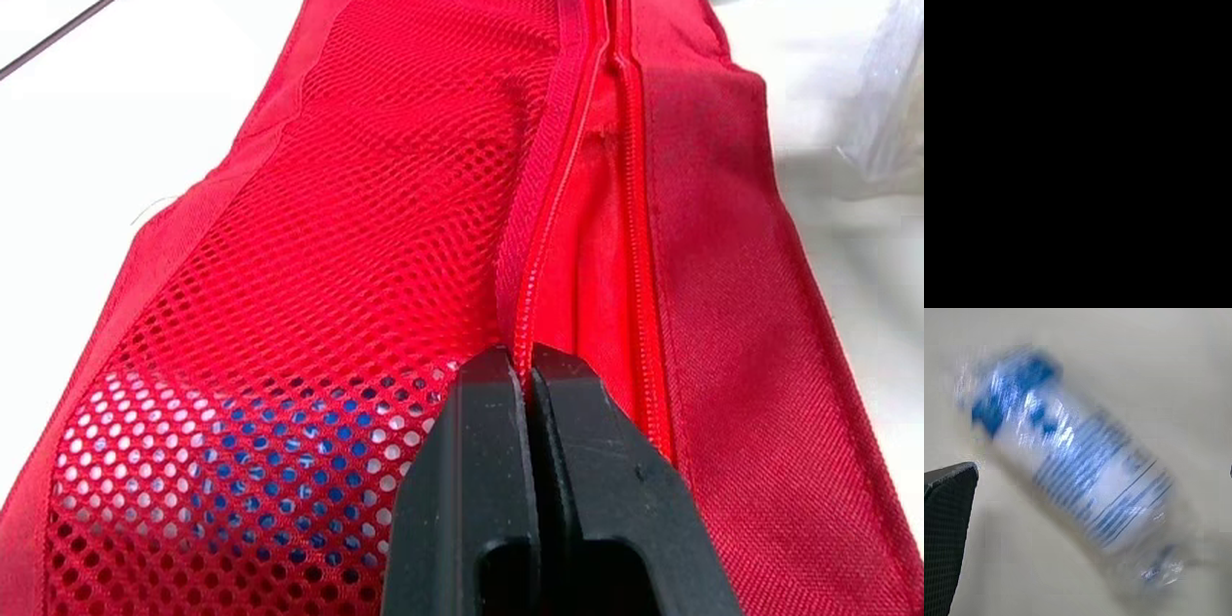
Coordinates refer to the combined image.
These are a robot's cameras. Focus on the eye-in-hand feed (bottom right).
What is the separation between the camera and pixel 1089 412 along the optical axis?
0.398 feet

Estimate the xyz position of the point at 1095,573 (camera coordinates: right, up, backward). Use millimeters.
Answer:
(6, -36, -123)

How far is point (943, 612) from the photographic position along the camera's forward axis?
0.077 metres

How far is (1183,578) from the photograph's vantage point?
0.123 metres

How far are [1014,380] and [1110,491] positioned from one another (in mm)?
47

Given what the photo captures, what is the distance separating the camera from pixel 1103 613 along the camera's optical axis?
0.118 m

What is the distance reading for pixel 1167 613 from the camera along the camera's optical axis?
0.392ft

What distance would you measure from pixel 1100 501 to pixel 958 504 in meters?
0.041

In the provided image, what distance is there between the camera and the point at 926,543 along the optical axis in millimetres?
68

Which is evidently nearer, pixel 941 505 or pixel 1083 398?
pixel 941 505

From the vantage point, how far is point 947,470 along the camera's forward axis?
9.1cm

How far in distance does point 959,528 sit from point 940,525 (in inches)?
0.53

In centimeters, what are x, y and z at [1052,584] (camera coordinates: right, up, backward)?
(-0.8, -3.8, -11.9)

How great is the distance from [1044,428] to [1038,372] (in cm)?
2.1

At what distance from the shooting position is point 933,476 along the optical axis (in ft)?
0.269

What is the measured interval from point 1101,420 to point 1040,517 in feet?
0.126

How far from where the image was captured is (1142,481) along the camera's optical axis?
0.369 feet

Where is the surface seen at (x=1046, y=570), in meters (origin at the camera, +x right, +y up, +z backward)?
(-0.010, -0.034, -0.121)

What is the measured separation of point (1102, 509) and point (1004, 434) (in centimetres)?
3.9
